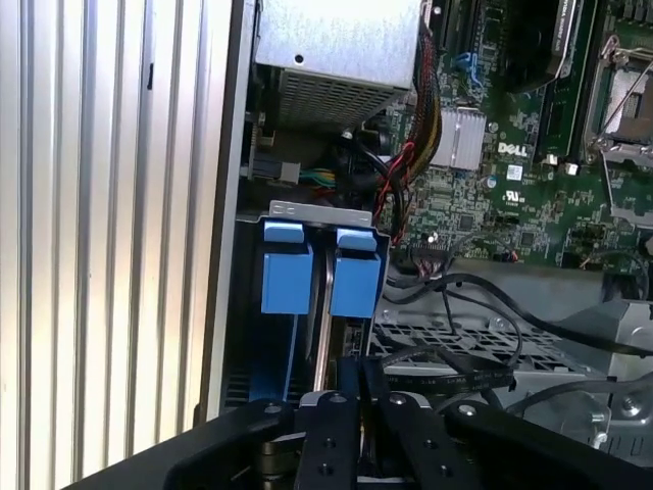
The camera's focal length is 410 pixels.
Operator: The perforated cage at column 480, row 337 — depth?
a) 32.1 centimetres
b) 277.7 centimetres
c) 135.3 centimetres
d) 66.0 centimetres
Robot: a) 32.1 centimetres
Operator: Estimate the distance between the camera and the spot at pixel column 199, row 204.
a) 31.1 centimetres
b) 59.5 centimetres
Robot: a) 31.1 centimetres
Operator: How far back from the lens is the spot at pixel column 398, row 56?
a) 7.3 centimetres
b) 3.4 centimetres
c) 33.9 centimetres
d) 15.7 centimetres
Robot: d) 15.7 centimetres
Operator: Tell me how far into the scene the spot at pixel column 27, row 20 sits, measured from the camera.
a) 48.7 centimetres
b) 27.2 centimetres
c) 87.2 centimetres
Robot: b) 27.2 centimetres
Operator: Estimate how far the spot at pixel column 399, row 54 lies from the perforated cage at column 480, row 337 in the physical scene.
a) 13.7 centimetres
b) 72.9 centimetres
c) 23.9 centimetres
d) 41.8 centimetres
Robot: c) 23.9 centimetres
Operator: How far is the spot at pixel column 395, row 143 located from the spot at pixel column 199, row 204?
a) 2.5 centimetres
b) 8.5 centimetres
c) 15.7 centimetres
d) 4.6 centimetres
Robot: c) 15.7 centimetres
Operator: what's the gap in depth from the spot at pixel column 399, row 54 to the spot at pixel column 395, row 143
a) 14.8 centimetres
b) 5.0 centimetres
c) 8.6 centimetres
d) 25.6 centimetres
Robot: a) 14.8 centimetres
